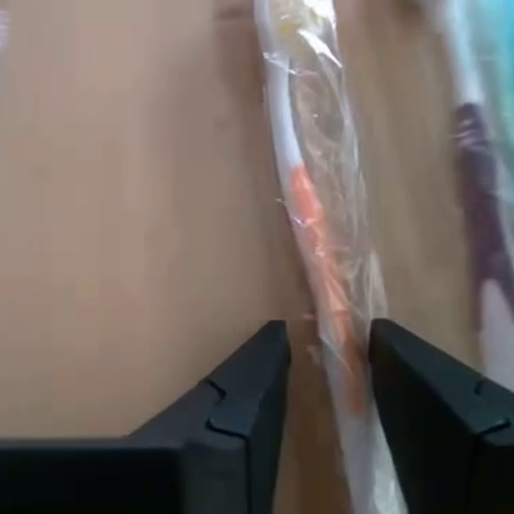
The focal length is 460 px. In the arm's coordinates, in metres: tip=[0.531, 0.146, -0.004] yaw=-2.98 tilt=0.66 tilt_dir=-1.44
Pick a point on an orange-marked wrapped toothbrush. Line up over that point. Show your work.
Orange-marked wrapped toothbrush: pixel (317, 214)
Spot straight below the gripper: (335, 334)
Offset right in the image ≈ -0.005 m
Offset up in the image ≈ 0.023 m
Image right, in the arm's axes = (cos(yaw), sin(yaw)) = (cos(-2.98), sin(-2.98)) = (-0.987, -0.161)
Image up, in the arm's axes = (-sin(yaw), cos(yaw)) = (0.161, -0.987)
Move = offset right · image right + offset up · image up = -0.005 · (-0.987, -0.161) + 0.023 · (0.161, -0.987) = (0.009, -0.022) m
New position = tip + move = (0.531, 0.146) + (0.009, -0.022) = (0.540, 0.124) m
Distance to move = √(0.009² + (-0.022)²) = 0.024 m
Lined up already (within 0.02 m)? 0.024 ≥ 0.02, so no
